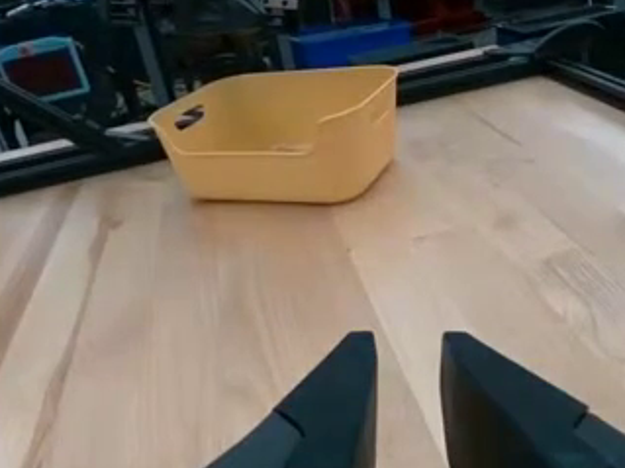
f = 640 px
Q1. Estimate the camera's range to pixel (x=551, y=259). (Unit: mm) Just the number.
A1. 387

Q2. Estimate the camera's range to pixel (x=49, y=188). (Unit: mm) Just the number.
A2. 693

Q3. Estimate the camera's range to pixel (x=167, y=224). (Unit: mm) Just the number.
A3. 552

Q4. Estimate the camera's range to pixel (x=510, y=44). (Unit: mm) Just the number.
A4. 768

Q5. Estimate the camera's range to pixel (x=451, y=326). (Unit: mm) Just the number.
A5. 349

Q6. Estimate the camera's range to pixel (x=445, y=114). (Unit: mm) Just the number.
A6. 667

